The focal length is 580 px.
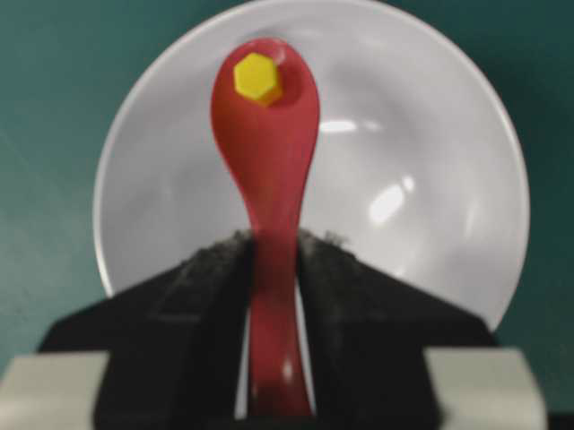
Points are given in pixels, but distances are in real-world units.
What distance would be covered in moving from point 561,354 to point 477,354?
6.99 inches

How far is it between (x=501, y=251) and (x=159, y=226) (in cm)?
12.8

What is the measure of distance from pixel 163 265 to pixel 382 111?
105 mm

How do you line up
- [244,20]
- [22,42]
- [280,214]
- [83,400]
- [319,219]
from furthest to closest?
[22,42]
[319,219]
[244,20]
[280,214]
[83,400]

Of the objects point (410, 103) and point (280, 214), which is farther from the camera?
point (410, 103)

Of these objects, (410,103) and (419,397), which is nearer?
(419,397)

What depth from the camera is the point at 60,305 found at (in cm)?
28.0

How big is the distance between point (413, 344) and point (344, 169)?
0.16 meters

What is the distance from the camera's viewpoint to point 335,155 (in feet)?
0.79

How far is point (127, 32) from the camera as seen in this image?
10.95 inches

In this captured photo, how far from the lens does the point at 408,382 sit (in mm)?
75

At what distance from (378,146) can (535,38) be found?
7.9 cm

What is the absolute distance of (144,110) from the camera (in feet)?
0.70

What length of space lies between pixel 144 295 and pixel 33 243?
0.21 metres

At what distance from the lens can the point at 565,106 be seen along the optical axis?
0.23 metres

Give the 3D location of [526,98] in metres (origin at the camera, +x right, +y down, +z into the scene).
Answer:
(0.099, -0.051, 0.239)

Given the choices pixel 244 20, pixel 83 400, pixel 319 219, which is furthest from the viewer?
pixel 319 219

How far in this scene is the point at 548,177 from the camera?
0.24 m

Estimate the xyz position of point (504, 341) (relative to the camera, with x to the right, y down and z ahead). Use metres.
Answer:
(0.090, 0.048, 0.237)

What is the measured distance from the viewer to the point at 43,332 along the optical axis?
0.28 m

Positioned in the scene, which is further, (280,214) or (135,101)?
(135,101)

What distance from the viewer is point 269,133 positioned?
17.4cm

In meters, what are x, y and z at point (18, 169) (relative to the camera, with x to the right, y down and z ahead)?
(-0.132, -0.027, 0.289)
